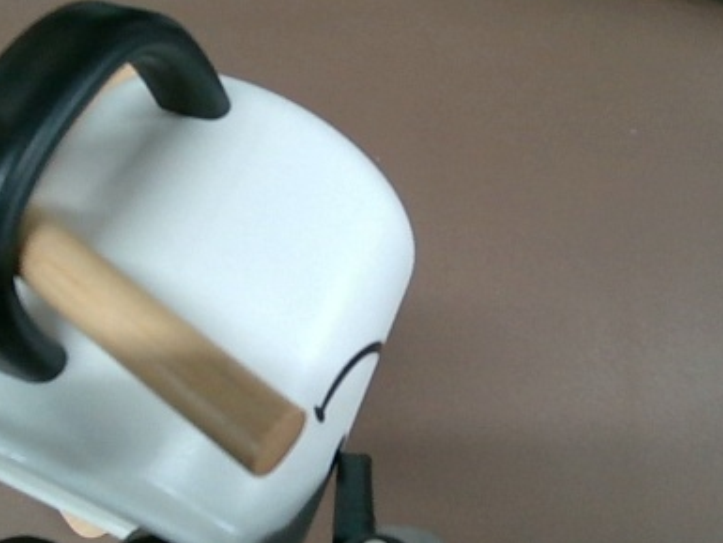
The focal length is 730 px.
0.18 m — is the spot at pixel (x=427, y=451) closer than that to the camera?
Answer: No
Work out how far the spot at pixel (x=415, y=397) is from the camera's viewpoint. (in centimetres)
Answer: 43.3 cm
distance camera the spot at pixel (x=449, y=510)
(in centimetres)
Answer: 42.4 cm
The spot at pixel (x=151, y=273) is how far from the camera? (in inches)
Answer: 4.7 in
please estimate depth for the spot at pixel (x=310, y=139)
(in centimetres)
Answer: 13.8 cm
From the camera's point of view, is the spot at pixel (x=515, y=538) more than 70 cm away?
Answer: No
